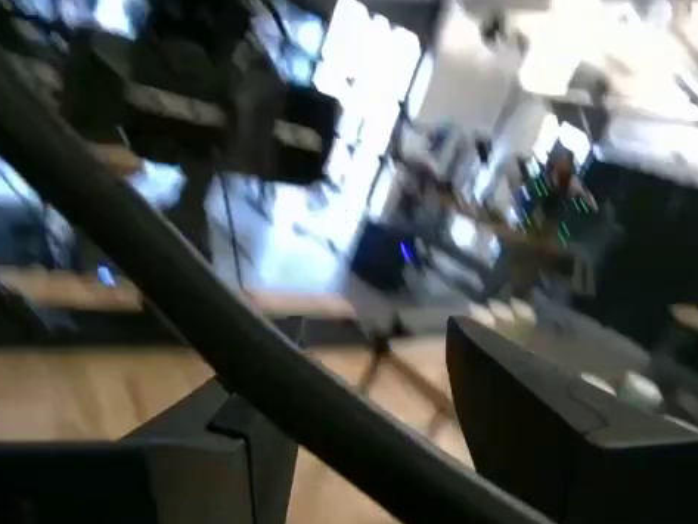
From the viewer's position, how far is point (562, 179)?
400.6cm

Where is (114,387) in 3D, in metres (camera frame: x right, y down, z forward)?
(-0.243, 0.130, 0.489)

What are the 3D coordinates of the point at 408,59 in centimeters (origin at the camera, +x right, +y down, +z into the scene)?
(56.2, -192.7, 453.0)

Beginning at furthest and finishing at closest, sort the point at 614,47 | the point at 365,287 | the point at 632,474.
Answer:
the point at 614,47, the point at 365,287, the point at 632,474

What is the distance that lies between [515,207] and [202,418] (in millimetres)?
4121

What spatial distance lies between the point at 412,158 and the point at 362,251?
3.812 feet

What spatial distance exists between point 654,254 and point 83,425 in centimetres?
433.9

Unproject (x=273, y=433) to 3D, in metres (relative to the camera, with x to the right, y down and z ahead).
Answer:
(-0.011, 0.024, 0.067)

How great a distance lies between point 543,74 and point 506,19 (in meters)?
0.636

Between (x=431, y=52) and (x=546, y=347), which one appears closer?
(x=546, y=347)

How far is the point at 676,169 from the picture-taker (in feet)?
12.622

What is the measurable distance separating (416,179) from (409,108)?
817 mm

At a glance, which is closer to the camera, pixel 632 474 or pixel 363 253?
pixel 632 474

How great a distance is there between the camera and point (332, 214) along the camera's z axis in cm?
446.3

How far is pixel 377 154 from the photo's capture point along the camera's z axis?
4448mm

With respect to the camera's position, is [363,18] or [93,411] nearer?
[93,411]

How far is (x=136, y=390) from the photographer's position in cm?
49.7

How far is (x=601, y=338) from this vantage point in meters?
3.971

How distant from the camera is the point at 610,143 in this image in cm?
407.8

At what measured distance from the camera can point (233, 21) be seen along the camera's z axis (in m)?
0.280

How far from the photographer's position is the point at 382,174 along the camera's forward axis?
434.0cm

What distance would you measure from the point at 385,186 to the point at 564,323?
1939 mm

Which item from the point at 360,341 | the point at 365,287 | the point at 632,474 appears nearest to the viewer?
the point at 632,474
